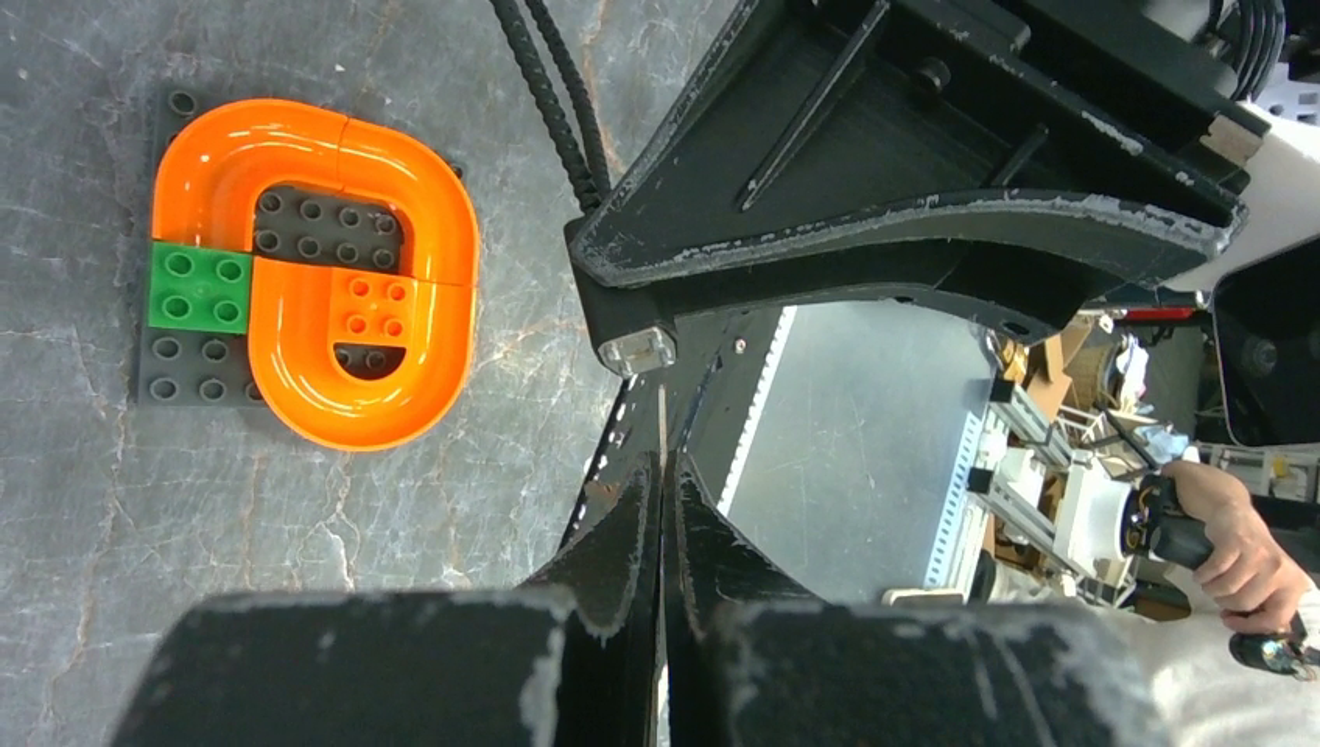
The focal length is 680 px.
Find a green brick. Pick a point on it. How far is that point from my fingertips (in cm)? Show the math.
Where the fingertips would meet: pixel (662, 460), depth ≈ 14.9 cm
Green brick: pixel (200, 288), depth ≈ 25.3 cm
Forward = object depth - fingertip depth = 25.3 - 14.9 = 10.4 cm
Right of the fingertips ≈ -17.6 cm
Down from the fingertips ≈ -5.2 cm
Straight-line distance = sqrt(forward^2 + right^2 + down^2) = sqrt(10.4^2 + (-17.6)^2 + (-5.2)^2) = 21.1 cm
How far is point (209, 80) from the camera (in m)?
0.274
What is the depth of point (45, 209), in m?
0.244
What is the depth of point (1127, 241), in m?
0.123
